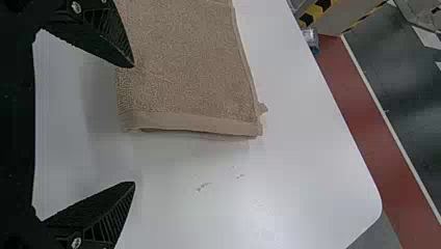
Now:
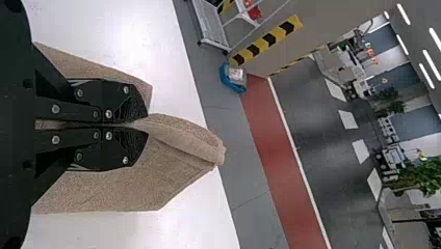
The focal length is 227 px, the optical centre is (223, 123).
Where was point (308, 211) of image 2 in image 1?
[409, 181]
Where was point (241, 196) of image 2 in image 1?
hidden
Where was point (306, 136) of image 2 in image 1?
[396, 98]
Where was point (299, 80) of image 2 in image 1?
[379, 33]
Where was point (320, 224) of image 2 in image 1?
[428, 197]
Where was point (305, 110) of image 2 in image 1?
[391, 67]
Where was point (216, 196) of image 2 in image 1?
[345, 137]
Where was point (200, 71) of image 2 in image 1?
hidden
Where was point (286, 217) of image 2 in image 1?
[383, 187]
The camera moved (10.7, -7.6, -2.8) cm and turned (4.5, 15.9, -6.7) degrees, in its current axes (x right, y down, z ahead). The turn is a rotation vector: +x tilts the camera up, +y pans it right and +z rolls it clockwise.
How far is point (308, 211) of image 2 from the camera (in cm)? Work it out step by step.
Same point in image 1: (409, 181)
Lens distortion: small
With the camera's turn undone = (409, 181) rotated by (-4.5, -15.9, 6.7) degrees = (317, 205)
Parallax in x = 317 - 308 = 9 px, too small to triangulate
Depth ~ 254.8 cm
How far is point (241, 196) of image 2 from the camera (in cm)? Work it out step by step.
Same point in image 1: hidden, so can't triangulate
Depth ~ 178.1 cm
